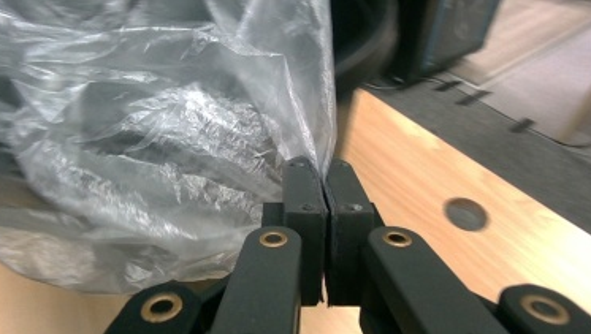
Which one's further back, the spot at pixel (469, 165) or the spot at pixel (550, 138)?
=> the spot at pixel (550, 138)
Which one's further back, the spot at pixel (316, 328) or the spot at pixel (406, 8)?
=> the spot at pixel (406, 8)
Which one's further back, the spot at pixel (420, 223) or the spot at pixel (270, 193)?
=> the spot at pixel (420, 223)
How much distance lies between the spot at pixel (411, 53) and the spot at pixel (550, 138), point to point?
=> 0.696 meters
what depth is the spot at pixel (411, 53) at
=> 1.560 meters
